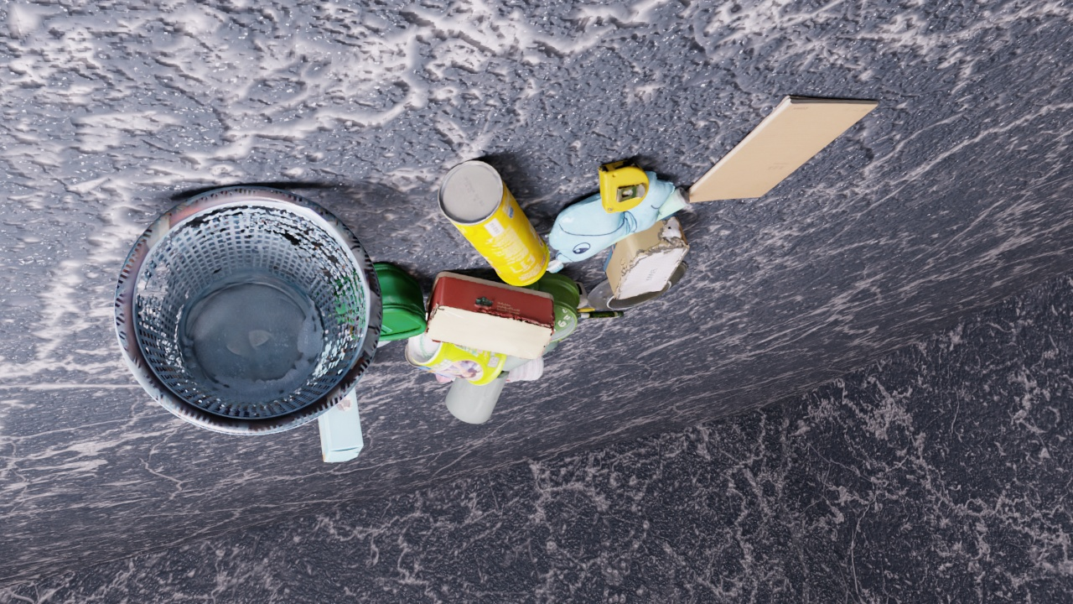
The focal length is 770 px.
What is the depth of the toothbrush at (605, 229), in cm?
102.5
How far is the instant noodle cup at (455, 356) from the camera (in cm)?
117.0
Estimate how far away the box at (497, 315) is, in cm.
104.5
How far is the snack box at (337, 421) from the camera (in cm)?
112.1
